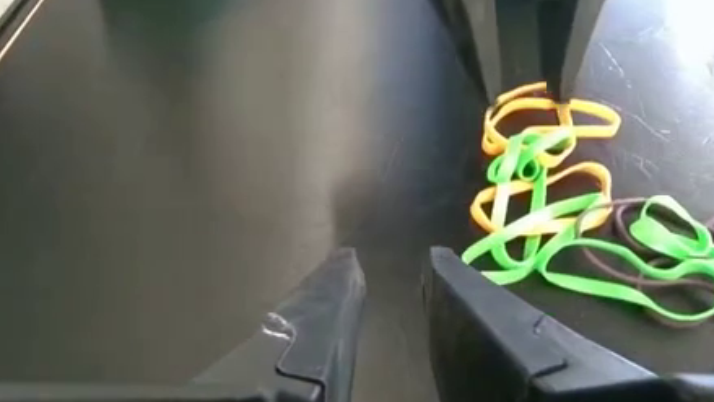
Input: Report the depth value at pixel [498, 279]. Give it in millimetres. Answer in JSON.
Output: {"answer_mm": 230}
Input: Could you estimate how far pixel [49, 111] is from the camera (millimetres)? Answer in JSON.
Output: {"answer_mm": 314}
Input: camera to pixel [282, 80] distance pls
Give it in millimetres. Answer in JSON.
Output: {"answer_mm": 327}
Input: Checking: how far is pixel [166, 196] from my camera right now (millimetres)? Answer in JSON.
Output: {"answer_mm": 269}
Input: If I'm looking through this camera, how far away is pixel [700, 142] (millimetres)? Answer in JSON.
Output: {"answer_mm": 284}
Input: Pixel [700, 90] — depth (millimetres)? Answer in JSON.
Output: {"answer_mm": 311}
